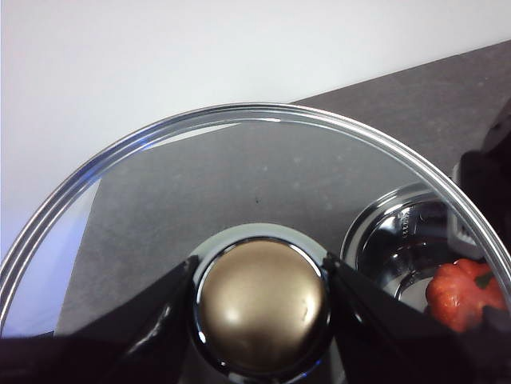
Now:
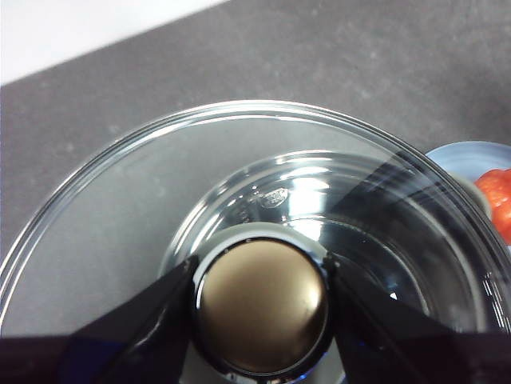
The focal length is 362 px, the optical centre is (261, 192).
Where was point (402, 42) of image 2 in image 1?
out of view
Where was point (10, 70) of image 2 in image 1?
hidden
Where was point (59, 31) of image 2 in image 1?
[270, 86]
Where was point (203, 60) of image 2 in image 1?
[373, 114]
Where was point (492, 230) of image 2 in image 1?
out of view
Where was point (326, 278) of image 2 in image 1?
on the gripper
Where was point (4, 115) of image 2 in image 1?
[222, 140]
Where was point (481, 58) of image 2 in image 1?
out of view
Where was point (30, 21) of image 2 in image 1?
[254, 78]
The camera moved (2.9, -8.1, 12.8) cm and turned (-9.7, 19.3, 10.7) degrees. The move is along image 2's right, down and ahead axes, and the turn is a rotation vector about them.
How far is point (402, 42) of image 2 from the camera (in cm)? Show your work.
In image 1: out of view, so can't triangulate
Depth by eye ≈ 58.5 cm
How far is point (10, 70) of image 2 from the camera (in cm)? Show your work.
In image 1: hidden, so can't triangulate
Depth by eye ≈ 58.7 cm
